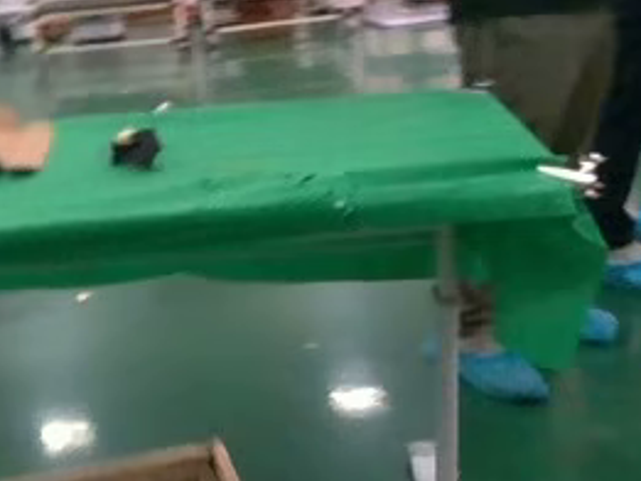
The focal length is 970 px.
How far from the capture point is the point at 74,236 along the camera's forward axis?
45.75 inches

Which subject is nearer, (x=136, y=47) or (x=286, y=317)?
(x=286, y=317)

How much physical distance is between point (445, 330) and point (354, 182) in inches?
16.96

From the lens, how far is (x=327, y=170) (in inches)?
48.99

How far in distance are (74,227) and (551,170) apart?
0.58m

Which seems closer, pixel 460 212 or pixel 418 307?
pixel 460 212

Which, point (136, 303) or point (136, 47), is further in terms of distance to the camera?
point (136, 47)

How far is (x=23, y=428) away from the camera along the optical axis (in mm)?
2048

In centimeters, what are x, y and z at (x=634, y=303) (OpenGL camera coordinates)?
(76.6, -15.2, -248.7)

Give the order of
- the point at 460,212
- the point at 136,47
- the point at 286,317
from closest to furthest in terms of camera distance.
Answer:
the point at 460,212, the point at 286,317, the point at 136,47

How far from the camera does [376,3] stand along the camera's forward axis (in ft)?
22.48

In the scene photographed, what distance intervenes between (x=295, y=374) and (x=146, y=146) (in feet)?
3.23

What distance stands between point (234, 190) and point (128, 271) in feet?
0.58

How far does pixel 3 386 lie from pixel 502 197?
58.69 inches

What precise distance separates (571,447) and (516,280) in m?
0.80

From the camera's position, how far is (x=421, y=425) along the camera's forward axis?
2023 mm

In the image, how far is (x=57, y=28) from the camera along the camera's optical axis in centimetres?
636.3

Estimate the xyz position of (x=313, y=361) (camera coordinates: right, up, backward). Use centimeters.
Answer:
(-2.2, -28.3, -228.6)

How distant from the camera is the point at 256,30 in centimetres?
672.4

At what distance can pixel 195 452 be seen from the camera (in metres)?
0.36

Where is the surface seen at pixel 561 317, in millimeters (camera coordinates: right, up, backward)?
(283, -91, -1194)

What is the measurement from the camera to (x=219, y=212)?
114.6 centimetres

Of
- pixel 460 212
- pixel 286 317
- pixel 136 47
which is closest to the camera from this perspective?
pixel 460 212
